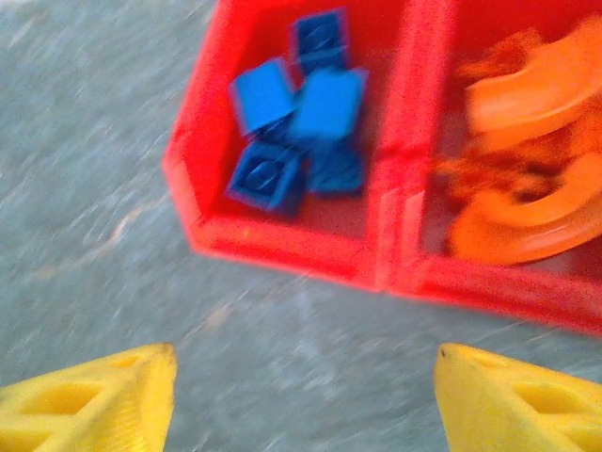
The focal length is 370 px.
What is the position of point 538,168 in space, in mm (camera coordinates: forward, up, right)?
(189, 28, 121)

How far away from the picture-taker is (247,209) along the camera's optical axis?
22.6cm

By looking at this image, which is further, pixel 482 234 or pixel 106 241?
pixel 106 241

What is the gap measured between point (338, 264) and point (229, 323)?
0.305 feet

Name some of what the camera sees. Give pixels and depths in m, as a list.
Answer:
- blue bricks (292, 122): 0.206 m
- red tray (282, 247): 0.207 m
- orange arches (515, 227): 0.175 m

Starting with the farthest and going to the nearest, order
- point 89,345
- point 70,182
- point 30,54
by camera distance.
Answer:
1. point 30,54
2. point 70,182
3. point 89,345

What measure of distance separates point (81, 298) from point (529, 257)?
0.307m

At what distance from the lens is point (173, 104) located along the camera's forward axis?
12.14 inches

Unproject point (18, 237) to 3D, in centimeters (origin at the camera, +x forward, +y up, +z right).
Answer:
(32.0, -1.3, -25.2)

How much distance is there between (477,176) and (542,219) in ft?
0.130

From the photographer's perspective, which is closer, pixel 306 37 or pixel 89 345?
pixel 306 37

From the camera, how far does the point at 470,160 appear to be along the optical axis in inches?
7.82

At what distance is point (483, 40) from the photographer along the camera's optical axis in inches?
8.65

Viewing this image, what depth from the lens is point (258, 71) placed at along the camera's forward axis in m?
0.217

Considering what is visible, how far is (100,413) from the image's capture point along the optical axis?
2.39 inches

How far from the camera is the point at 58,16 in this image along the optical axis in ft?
1.274

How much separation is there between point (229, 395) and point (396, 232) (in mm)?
151

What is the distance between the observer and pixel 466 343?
20.2 centimetres
